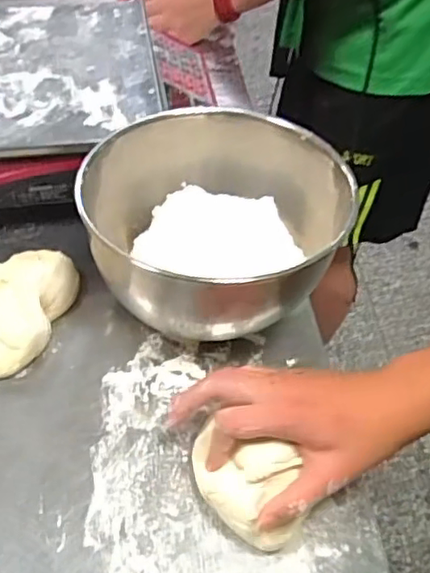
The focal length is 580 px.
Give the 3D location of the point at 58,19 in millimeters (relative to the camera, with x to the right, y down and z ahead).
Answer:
(-188, -300, 735)

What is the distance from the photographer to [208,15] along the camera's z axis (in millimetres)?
934

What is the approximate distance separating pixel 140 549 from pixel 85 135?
0.394 m

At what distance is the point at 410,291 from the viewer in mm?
1710

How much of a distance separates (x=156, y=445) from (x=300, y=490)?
136 millimetres

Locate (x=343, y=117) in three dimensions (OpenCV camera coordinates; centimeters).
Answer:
(17.9, -23.3, 96.7)

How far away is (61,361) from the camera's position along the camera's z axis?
0.524m

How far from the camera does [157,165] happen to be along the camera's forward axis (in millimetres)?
586

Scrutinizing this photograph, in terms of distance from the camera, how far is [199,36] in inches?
37.06

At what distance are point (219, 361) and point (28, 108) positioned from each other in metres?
0.319

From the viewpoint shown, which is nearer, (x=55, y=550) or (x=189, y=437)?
(x=55, y=550)

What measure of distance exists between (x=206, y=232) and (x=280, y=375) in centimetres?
22.9

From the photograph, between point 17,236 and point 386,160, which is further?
point 386,160

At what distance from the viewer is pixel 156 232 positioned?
618 mm

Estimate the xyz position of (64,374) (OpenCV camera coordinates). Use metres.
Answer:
(-0.138, 0.081, 0.515)

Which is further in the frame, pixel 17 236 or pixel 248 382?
pixel 17 236

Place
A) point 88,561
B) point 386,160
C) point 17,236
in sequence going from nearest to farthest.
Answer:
point 88,561 < point 17,236 < point 386,160

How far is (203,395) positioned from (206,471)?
0.194 feet

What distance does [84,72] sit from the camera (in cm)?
66.5

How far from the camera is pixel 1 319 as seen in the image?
1.653 feet

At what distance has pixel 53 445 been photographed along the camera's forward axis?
459 mm

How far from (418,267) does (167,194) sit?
4.266ft

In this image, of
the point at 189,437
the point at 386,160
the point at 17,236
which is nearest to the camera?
the point at 189,437
